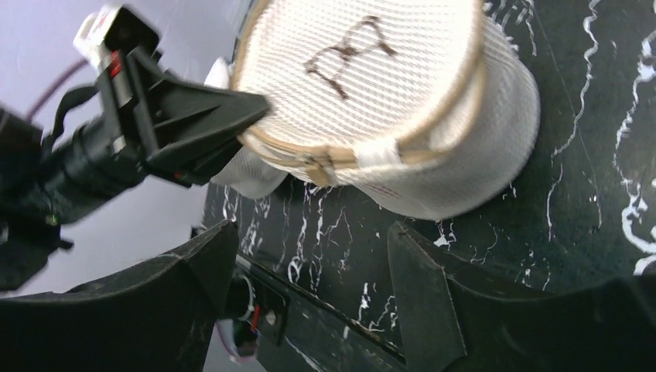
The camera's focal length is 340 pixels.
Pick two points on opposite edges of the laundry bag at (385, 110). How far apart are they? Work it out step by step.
True span ~ 19.1 cm
Opposite edges: (271, 110), (538, 110)
Span in pixels = 538 - 271 = 267 px
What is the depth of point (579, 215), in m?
0.221
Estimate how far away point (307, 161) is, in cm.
19.9
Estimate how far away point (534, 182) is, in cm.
24.5
